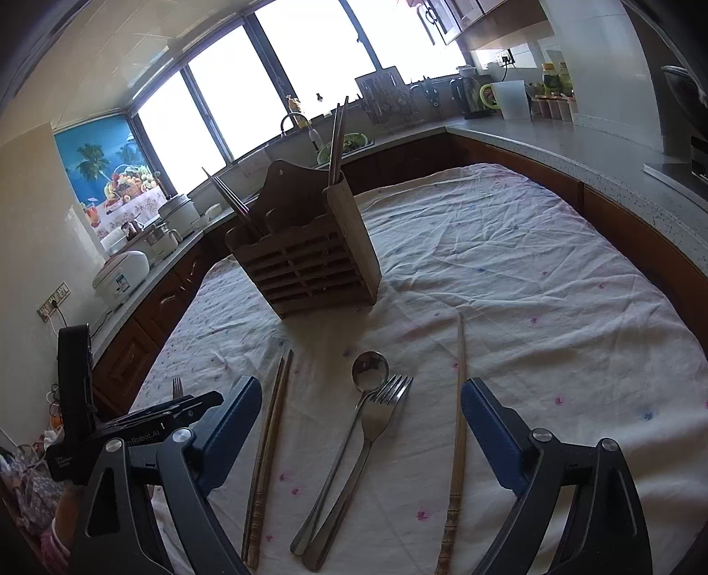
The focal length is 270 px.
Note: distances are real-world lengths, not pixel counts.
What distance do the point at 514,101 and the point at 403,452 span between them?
3.456 ft

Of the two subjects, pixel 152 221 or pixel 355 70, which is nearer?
pixel 355 70

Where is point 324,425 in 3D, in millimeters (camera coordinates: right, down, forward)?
(-30, 102, 211)

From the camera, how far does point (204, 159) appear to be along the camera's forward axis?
175.0cm

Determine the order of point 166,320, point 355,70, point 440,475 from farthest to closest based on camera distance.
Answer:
1. point 355,70
2. point 166,320
3. point 440,475

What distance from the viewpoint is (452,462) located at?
0.149m

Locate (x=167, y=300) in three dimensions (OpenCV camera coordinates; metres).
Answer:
(-0.914, -0.018, 1.060)

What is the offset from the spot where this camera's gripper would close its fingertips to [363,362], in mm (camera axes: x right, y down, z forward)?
(2, 13, 99)

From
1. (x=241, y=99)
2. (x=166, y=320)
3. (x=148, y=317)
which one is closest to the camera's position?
(x=148, y=317)

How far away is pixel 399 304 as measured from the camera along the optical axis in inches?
11.48

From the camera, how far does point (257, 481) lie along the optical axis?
0.184 metres

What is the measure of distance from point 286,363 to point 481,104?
136.3 cm

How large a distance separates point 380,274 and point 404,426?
0.676ft

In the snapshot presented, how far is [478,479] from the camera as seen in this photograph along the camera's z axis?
0.132m

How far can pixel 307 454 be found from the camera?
19.3 centimetres

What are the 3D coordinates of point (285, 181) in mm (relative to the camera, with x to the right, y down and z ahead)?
(-90, -147, 296)

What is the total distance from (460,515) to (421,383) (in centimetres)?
11.0

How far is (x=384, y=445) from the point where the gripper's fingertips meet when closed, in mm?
84

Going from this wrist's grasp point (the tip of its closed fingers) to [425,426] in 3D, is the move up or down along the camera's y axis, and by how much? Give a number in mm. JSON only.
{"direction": "down", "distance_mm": 52}

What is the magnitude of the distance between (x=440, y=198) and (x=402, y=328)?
0.317 m

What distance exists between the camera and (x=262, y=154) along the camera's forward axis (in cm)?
158.0

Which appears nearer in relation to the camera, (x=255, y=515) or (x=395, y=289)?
(x=255, y=515)

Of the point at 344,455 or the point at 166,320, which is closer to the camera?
the point at 344,455

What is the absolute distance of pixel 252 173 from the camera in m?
1.657

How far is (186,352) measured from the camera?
0.407m

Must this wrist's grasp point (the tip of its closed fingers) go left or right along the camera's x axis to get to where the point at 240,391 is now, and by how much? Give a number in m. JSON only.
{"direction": "left", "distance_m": 0.048}

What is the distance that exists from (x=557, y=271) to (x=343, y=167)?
1.154m
